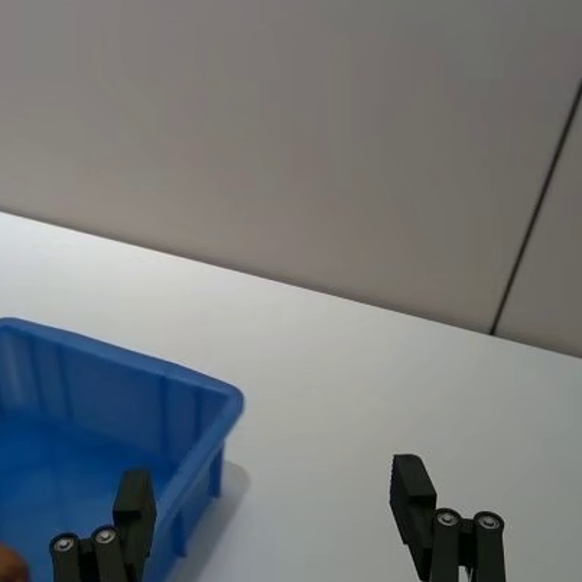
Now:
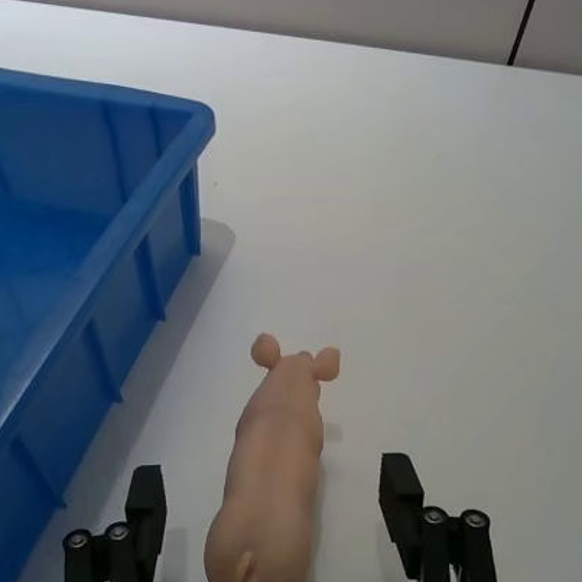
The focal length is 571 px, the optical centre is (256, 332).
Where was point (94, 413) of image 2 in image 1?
out of view
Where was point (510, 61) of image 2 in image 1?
[492, 330]
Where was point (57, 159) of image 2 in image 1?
[117, 406]
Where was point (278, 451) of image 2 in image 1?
out of view
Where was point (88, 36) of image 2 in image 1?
[149, 275]
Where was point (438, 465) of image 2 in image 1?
out of view
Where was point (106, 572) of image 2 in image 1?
on the gripper
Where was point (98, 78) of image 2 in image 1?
[154, 315]
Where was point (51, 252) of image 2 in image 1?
[100, 480]
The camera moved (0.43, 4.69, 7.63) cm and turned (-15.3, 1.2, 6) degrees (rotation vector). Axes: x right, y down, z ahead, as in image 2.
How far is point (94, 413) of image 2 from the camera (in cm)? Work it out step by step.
Same point in image 1: out of view, so can't triangulate
Depth: about 21.8 cm
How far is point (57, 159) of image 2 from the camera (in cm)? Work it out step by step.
Same point in image 1: (117, 406)
Lens distortion: small
With the camera's turn undone = (117, 406) rotated by (15.3, -1.2, -6) degrees = (105, 268)
Shift in y = 268 - 159 = 109 px
Pixels from centre = 268 - 332 = -64 px
Depth = (focal length * move down - pixels from centre * move ahead) / shift = (571 * 4.69 - (-64) * 7.63) / 109 = (2677.99 - (-488.32)) / 109 = 3166.31 / 109 = 29.0 cm
